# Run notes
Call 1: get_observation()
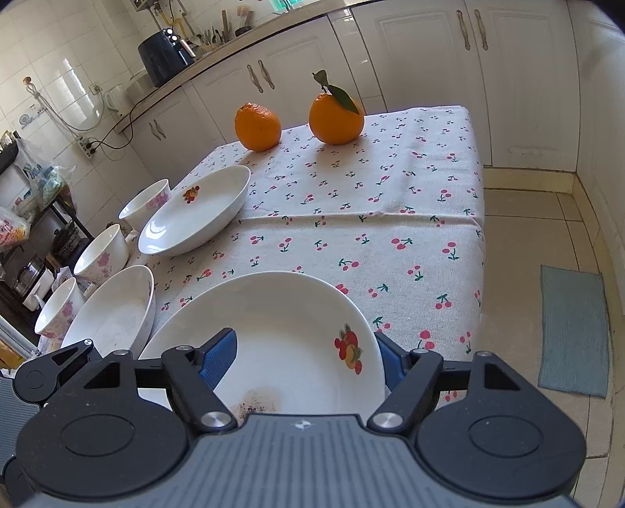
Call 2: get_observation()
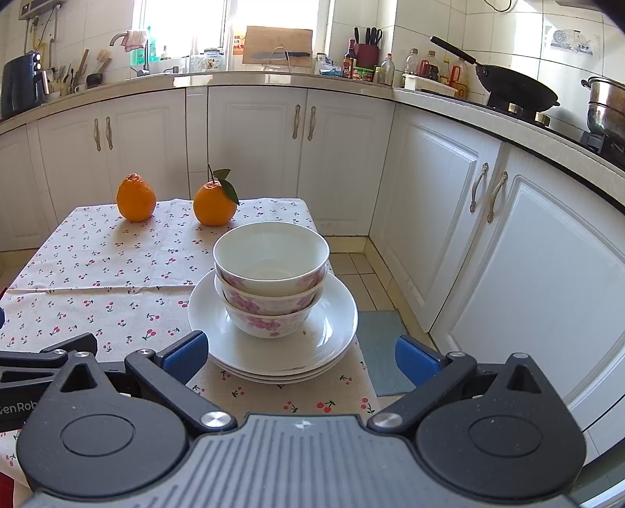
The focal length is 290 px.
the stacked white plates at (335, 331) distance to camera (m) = 0.306
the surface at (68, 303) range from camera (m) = 0.316
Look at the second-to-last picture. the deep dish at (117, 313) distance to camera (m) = 0.307
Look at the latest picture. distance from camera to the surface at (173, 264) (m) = 0.414
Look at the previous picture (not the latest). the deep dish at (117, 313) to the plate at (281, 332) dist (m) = 0.257
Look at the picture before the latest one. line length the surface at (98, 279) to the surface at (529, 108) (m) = 1.241
